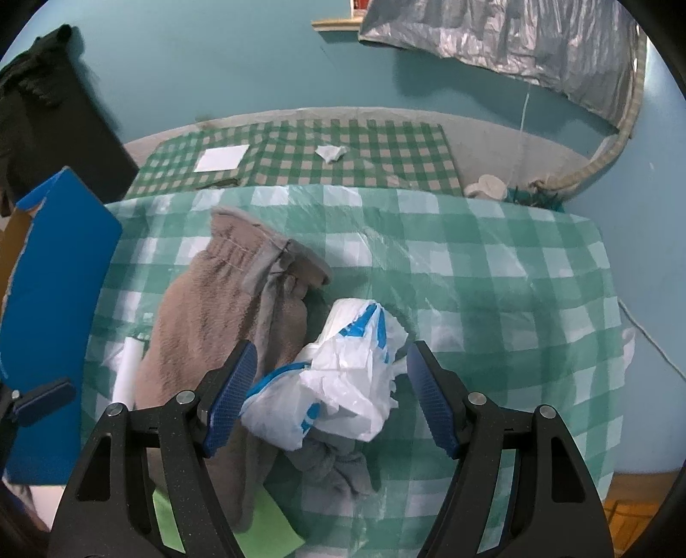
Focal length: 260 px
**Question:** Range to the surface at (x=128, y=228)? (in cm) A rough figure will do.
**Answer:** 24 centimeters

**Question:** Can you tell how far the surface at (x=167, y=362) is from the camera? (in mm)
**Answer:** 123 millimeters

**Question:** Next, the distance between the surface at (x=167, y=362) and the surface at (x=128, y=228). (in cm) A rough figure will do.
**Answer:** 21 centimeters

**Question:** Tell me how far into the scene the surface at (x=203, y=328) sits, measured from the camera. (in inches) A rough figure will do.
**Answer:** 5 inches

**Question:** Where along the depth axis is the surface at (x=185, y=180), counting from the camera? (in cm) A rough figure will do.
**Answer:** 77 centimeters

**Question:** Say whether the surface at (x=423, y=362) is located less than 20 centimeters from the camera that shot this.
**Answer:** Yes

